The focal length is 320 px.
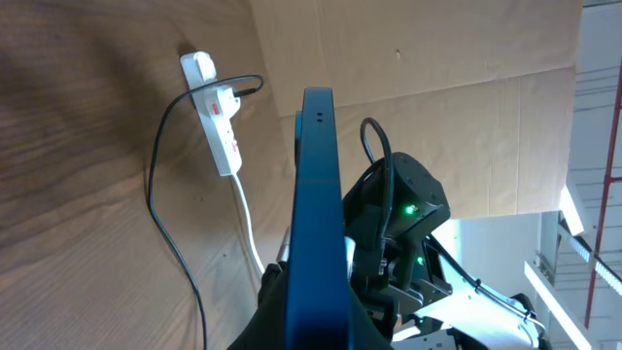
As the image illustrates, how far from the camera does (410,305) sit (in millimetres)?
284

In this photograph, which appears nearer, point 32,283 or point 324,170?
point 324,170

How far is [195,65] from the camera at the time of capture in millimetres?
489

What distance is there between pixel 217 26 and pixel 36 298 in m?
0.56

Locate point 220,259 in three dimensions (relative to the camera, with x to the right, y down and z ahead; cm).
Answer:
(-15.5, 13.9, 52.4)

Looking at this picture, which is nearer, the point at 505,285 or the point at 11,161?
the point at 11,161

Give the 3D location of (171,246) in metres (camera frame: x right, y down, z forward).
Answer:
(-0.185, 0.093, 0.409)

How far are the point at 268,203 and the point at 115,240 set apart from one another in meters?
0.47

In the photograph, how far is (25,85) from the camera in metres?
0.26

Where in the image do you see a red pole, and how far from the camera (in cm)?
[607,176], 303.3 cm

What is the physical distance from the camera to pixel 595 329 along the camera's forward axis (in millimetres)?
3459

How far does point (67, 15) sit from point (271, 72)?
25.12 inches

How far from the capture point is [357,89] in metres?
0.90

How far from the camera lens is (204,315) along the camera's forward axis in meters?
0.45

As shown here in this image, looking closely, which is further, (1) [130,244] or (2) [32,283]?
(1) [130,244]

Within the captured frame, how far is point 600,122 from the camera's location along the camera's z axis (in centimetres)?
291.4

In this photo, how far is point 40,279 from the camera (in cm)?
25.0

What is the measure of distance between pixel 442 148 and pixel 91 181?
84.9cm
